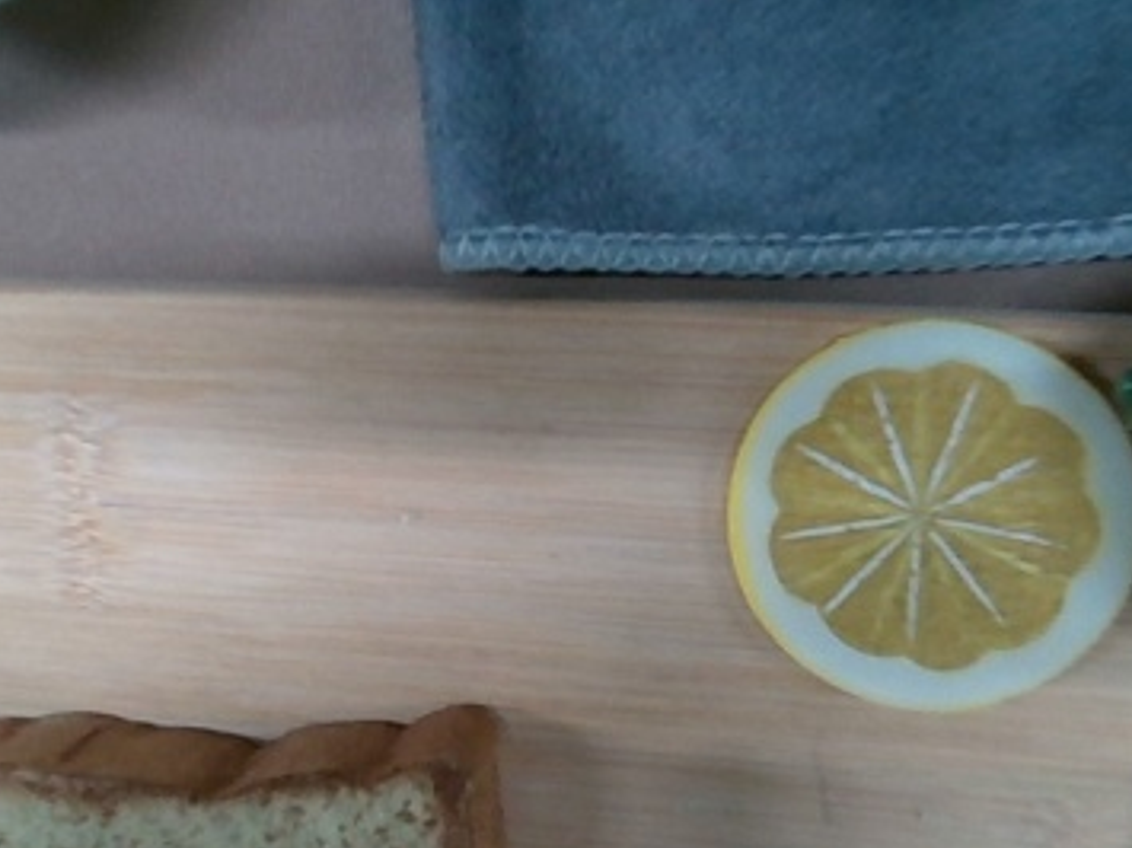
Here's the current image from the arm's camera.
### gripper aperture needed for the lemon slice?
Approximately 57mm

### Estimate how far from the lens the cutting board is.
Approximately 202mm

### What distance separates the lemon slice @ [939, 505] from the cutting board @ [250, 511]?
Approximately 107mm

